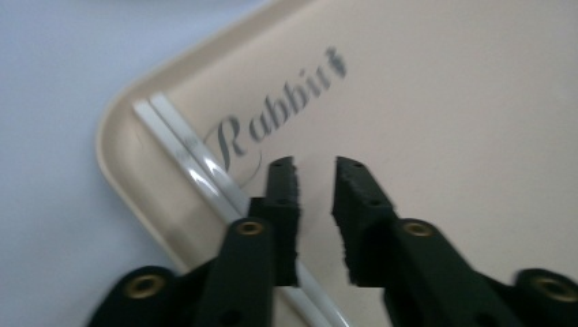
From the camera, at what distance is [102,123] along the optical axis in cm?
13.5

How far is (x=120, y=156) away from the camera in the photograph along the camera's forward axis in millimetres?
134

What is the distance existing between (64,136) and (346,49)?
0.516ft

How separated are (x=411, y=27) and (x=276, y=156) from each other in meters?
0.127

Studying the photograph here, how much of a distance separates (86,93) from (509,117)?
0.234 metres

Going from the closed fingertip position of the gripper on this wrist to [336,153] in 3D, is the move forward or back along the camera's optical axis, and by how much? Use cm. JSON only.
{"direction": "forward", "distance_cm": 3.8}

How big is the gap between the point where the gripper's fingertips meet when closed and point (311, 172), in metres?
0.033

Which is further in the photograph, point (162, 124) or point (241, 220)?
point (162, 124)

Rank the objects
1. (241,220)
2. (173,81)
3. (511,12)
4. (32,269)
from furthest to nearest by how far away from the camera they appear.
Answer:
(511,12) > (173,81) > (32,269) > (241,220)

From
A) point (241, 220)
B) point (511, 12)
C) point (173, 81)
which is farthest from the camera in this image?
point (511, 12)

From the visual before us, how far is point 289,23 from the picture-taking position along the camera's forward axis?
180mm

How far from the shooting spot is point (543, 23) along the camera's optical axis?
205mm

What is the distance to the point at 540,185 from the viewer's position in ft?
0.516

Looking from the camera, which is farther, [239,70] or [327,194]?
[239,70]

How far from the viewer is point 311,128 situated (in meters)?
0.155

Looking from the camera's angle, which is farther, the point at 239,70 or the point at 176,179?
the point at 239,70

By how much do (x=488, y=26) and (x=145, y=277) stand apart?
24.5 centimetres

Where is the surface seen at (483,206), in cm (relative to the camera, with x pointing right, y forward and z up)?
(9.8, 14.9, -2.2)

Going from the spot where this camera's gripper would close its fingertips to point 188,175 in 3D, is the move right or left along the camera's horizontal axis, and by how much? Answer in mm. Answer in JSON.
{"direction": "left", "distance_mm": 57}

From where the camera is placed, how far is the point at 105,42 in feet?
0.537

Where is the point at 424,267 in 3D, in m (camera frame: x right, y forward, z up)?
(0.027, 0.059, -0.021)

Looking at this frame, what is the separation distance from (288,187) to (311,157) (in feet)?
0.206

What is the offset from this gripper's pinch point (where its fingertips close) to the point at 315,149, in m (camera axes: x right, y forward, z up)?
(0.004, 0.038, 0.015)

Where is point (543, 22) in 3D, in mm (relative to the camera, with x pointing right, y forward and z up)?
(178, 206, 99)

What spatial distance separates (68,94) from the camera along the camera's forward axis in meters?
0.150

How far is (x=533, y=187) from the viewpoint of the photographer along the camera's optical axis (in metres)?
0.156

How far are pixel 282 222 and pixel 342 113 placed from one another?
0.319 feet
